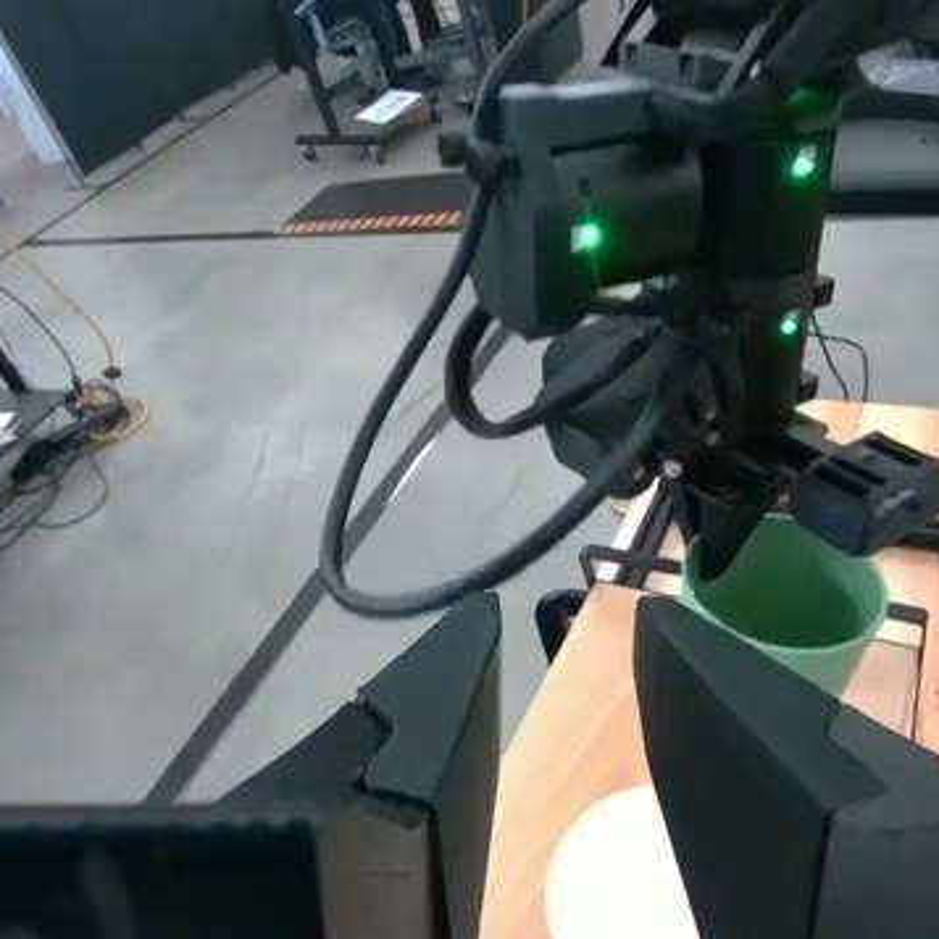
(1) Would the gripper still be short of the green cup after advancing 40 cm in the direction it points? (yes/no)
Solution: no
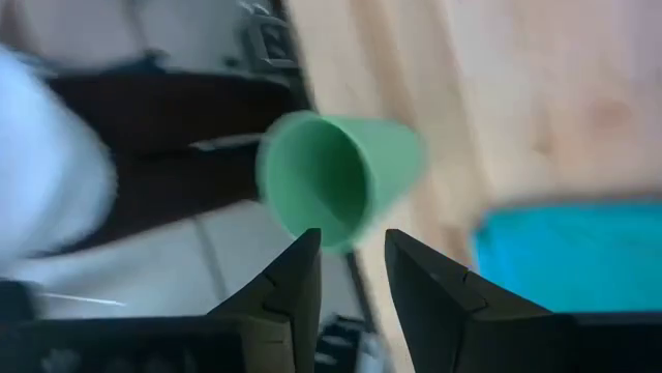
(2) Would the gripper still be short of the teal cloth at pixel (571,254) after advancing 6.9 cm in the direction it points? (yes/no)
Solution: yes
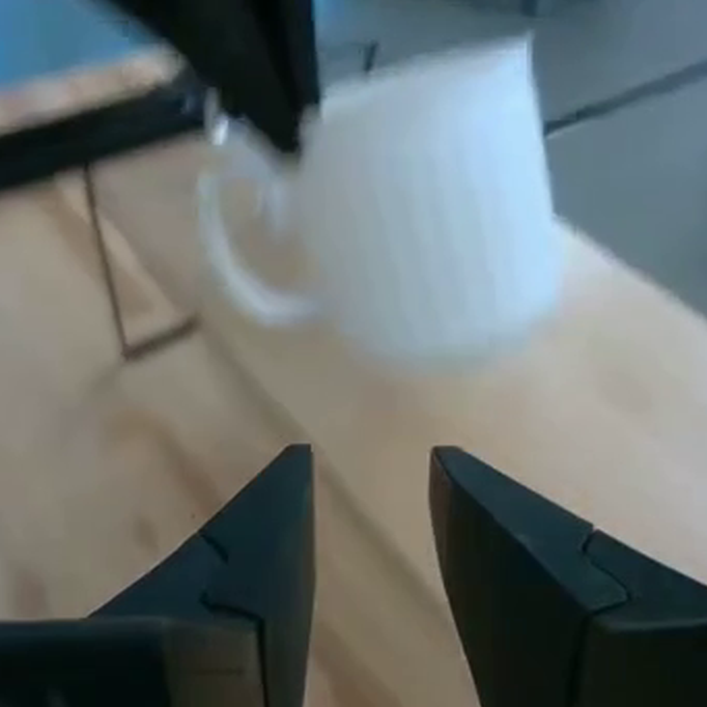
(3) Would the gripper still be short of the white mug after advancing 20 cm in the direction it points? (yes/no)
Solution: no
